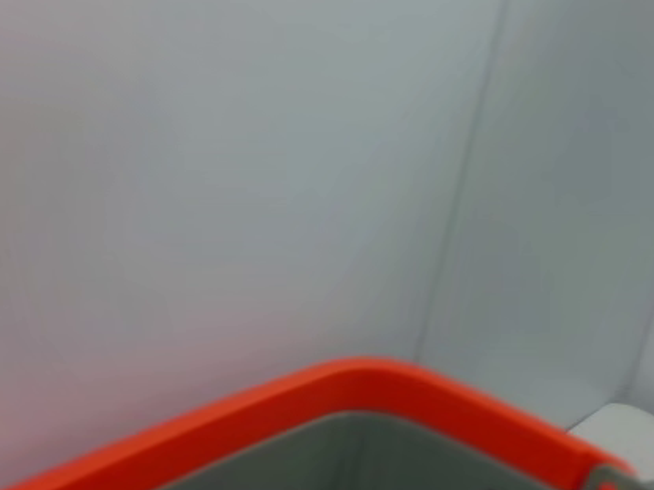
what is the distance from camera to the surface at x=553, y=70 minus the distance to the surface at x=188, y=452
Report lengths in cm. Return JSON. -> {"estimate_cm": 18.0}
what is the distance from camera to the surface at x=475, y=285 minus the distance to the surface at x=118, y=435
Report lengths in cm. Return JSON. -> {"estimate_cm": 19.8}
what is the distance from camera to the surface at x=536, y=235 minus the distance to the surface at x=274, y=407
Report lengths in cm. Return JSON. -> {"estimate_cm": 22.2}
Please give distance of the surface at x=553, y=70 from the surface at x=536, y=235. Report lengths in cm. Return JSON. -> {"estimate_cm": 12.5}
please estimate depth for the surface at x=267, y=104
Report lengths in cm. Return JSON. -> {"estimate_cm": 38.5}
